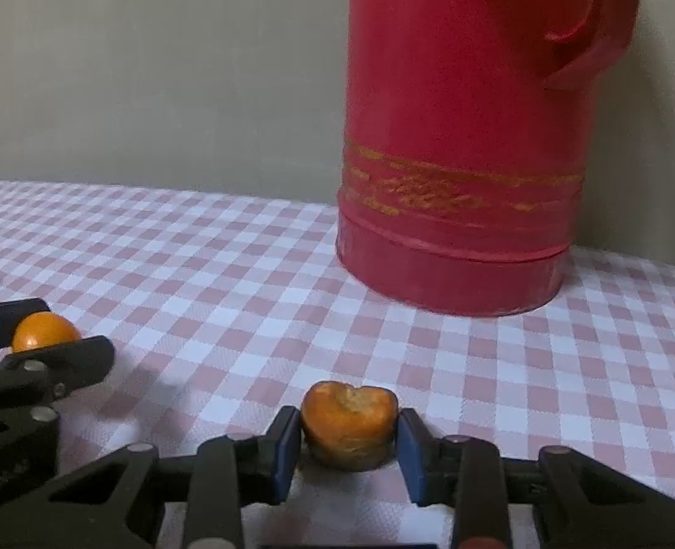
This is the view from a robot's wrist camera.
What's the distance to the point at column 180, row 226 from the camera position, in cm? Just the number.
33.7

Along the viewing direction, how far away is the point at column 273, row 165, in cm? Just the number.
40.9

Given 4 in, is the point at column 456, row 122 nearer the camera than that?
No.

